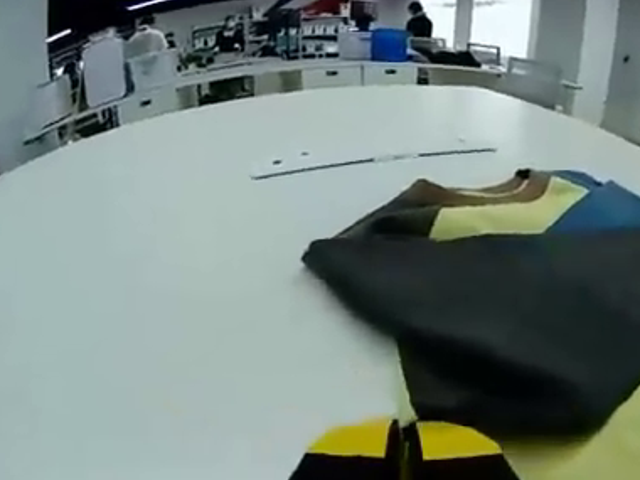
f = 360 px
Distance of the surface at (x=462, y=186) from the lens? 301 millimeters
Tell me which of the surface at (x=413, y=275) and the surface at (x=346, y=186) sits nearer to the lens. the surface at (x=413, y=275)
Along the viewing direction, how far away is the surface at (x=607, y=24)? 2508 millimeters
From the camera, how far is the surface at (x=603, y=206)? 222 millimeters
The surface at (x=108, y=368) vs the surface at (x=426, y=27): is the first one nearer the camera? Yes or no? yes
